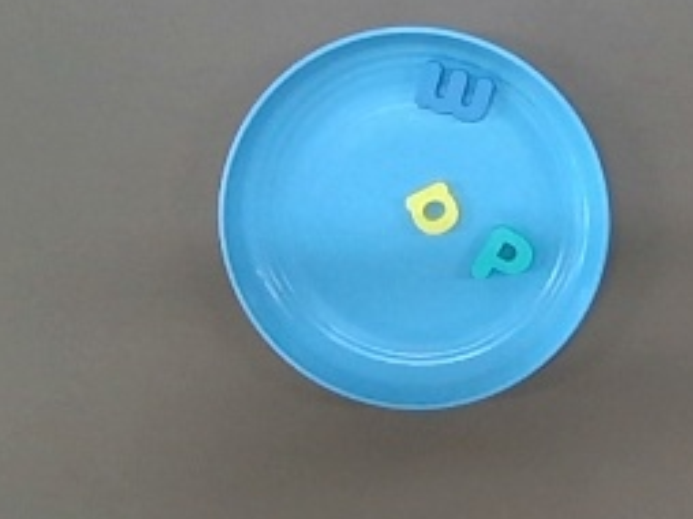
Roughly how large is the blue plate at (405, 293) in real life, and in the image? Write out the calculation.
True size ≈ 19.8 cm
Edge pixels: (219, 218), (609, 218)
Apparent size = 609 - 219 = 390 px
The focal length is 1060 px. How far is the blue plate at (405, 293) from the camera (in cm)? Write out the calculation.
Distance = focal length · true size / apparent size = 1060 · 19.8 / 390 = 53.8 cm
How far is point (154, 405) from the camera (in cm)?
58.2
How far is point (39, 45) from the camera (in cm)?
54.5
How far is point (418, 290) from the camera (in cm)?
56.4
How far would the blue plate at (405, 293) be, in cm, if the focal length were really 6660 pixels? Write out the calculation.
Distance = focal length · true size / apparent size = 6660 · 19.8 / 390 = 338.1 cm
